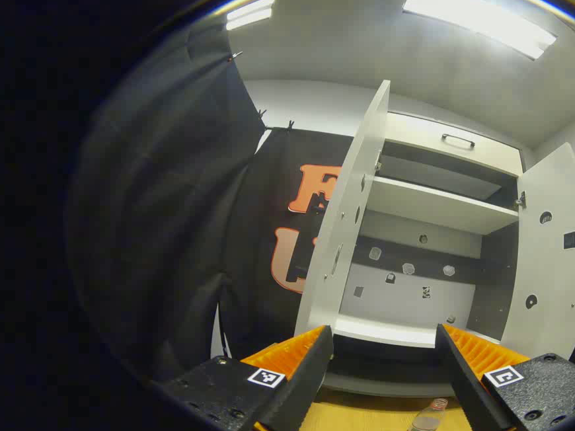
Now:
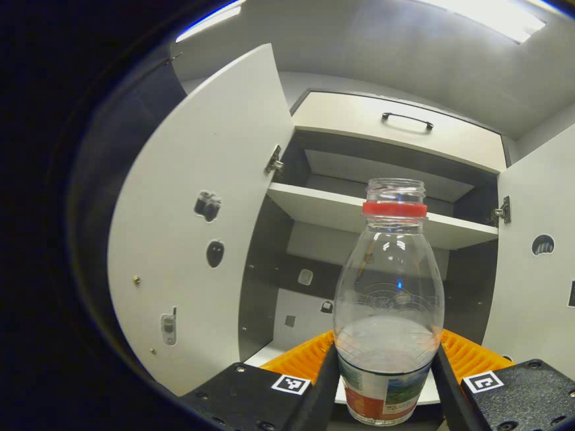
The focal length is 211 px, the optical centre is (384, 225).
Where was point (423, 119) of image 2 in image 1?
[468, 139]
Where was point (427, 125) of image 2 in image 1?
[471, 143]
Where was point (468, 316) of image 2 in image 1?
[500, 277]
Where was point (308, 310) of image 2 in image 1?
[375, 281]
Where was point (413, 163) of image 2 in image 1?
[461, 169]
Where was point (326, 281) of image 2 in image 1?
[390, 256]
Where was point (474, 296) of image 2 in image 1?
[504, 262]
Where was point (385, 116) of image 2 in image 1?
[444, 136]
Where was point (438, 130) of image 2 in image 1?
[478, 147]
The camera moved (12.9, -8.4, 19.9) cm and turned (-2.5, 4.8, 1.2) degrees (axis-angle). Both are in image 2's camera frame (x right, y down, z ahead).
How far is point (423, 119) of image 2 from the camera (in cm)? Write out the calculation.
In image 1: (468, 139)
Lens distortion: too large to triangulate
Depth ≈ 39.6 cm
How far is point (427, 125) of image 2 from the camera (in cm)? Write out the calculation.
In image 1: (471, 143)
Lens distortion: too large to triangulate
Depth ≈ 38.3 cm
